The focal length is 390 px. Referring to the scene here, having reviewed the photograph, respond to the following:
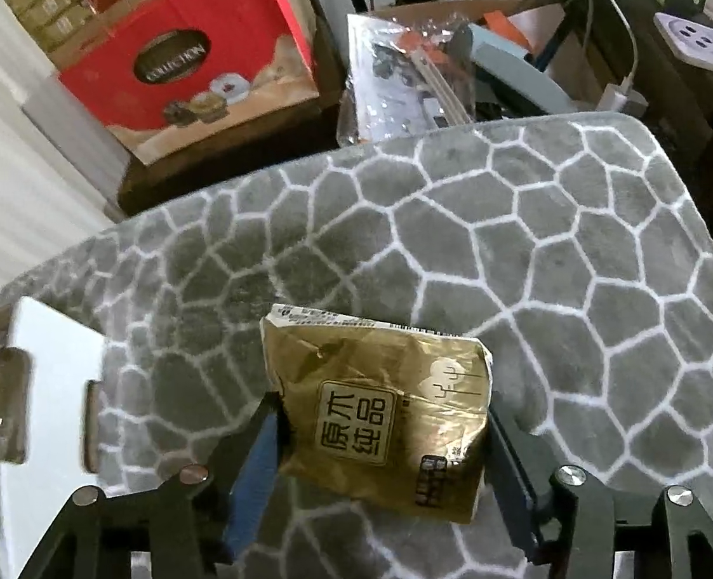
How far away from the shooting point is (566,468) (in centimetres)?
7.2

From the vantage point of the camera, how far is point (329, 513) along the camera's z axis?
0.13 meters

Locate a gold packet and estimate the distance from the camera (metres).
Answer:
(385, 416), 0.105 metres

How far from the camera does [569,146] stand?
0.555 feet

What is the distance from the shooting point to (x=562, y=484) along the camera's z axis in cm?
6.8

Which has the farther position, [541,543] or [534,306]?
[534,306]

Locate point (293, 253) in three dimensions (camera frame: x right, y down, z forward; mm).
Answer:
(-30, -17, 184)

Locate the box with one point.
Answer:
(49, 378)

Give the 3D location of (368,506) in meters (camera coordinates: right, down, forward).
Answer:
(0.003, 0.081, 0.130)

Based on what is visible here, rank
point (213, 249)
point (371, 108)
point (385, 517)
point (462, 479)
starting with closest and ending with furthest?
point (462, 479) → point (385, 517) → point (213, 249) → point (371, 108)

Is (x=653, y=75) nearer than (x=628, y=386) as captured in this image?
No

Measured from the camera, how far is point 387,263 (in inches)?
6.65

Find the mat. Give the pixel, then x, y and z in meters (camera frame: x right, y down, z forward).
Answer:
[550,270], at (0.080, -0.008, 0.148)

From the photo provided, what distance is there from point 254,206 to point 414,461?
15.5 cm

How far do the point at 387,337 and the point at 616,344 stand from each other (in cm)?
9.4

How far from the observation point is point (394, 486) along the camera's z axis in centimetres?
10.3

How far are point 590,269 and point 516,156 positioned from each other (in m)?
0.07

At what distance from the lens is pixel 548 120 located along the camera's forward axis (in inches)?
7.07

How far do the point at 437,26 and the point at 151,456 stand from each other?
62.2 cm

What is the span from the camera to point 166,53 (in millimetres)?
409
